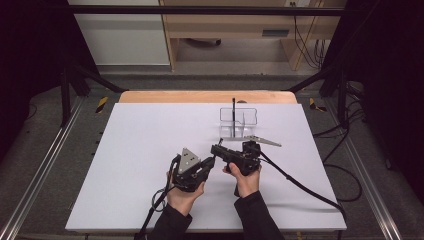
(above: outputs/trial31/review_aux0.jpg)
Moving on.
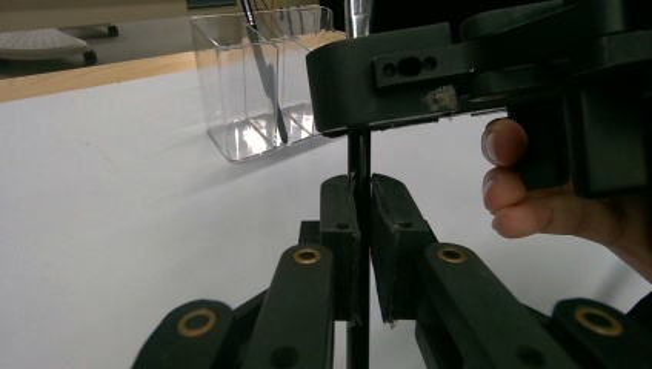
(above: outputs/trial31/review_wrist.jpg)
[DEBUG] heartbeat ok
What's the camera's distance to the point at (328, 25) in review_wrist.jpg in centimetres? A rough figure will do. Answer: It's roughly 32 cm from the lens.
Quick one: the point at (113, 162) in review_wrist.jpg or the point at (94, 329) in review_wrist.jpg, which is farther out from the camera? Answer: I think the point at (113, 162) in review_wrist.jpg.
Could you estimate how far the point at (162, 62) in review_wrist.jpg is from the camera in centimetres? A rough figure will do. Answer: Roughly 44 cm.
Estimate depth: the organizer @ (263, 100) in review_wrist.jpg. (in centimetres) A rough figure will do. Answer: 27 cm.
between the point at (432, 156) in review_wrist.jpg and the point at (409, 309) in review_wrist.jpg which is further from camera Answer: That's the point at (432, 156) in review_wrist.jpg.
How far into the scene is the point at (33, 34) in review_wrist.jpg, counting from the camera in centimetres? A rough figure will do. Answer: Its depth is about 145 cm.
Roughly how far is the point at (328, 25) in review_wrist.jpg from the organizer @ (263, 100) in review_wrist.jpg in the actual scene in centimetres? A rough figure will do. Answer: Estimated: 12 cm.
